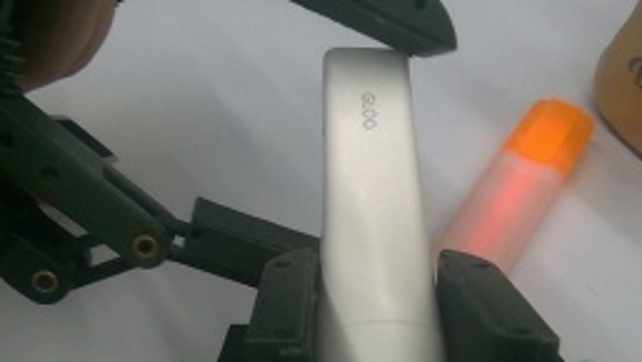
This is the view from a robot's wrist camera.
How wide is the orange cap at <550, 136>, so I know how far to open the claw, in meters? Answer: ~0.025 meters
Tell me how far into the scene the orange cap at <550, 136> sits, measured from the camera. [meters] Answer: ~0.205 meters
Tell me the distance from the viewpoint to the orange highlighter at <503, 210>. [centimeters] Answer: ~19.1 centimeters
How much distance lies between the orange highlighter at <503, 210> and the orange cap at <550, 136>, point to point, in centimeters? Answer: ~4.0 centimeters
